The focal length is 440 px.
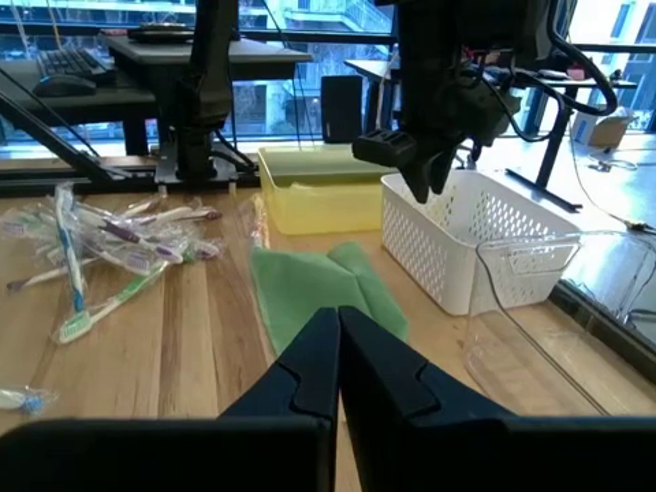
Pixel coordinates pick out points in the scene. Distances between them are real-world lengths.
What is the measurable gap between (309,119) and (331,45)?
566mm

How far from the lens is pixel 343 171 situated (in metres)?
0.732

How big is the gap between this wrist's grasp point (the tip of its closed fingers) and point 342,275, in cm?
33.4

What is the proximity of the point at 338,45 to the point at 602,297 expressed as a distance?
10.906 ft

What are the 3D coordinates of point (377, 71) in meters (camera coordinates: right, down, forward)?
(0.270, -0.960, 2.464)

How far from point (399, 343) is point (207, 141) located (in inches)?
25.57

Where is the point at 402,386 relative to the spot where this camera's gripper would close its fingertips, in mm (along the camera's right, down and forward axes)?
(7, 2, -43)

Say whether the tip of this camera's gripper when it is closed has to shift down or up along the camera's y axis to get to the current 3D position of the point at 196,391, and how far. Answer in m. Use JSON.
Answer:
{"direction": "down", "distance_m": 0.094}

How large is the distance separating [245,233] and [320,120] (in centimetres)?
284.6

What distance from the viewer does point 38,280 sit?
1.433 feet

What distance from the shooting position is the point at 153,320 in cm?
40.7

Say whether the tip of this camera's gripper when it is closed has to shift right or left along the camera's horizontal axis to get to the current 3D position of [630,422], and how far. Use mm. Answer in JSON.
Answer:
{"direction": "right", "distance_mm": 20}

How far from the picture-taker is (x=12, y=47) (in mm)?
2975

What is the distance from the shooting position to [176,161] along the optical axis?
0.683 meters

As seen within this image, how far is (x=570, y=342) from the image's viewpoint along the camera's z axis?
1.414 ft

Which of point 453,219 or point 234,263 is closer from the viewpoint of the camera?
point 234,263

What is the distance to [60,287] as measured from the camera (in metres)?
0.435

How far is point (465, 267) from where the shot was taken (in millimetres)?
417

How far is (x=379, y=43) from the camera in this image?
3432 mm

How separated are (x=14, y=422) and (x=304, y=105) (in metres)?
3.398

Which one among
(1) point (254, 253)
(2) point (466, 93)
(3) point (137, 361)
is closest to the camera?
(3) point (137, 361)

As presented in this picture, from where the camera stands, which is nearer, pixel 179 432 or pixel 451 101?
pixel 179 432

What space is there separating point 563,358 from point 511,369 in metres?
0.056

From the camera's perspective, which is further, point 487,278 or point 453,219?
point 453,219

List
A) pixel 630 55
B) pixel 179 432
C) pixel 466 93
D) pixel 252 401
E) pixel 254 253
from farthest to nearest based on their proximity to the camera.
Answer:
pixel 630 55, pixel 254 253, pixel 466 93, pixel 252 401, pixel 179 432

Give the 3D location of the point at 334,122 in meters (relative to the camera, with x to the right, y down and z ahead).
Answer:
(0.038, -0.900, 3.244)

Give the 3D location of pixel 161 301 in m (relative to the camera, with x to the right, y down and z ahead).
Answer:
(-0.166, 0.055, 0.433)
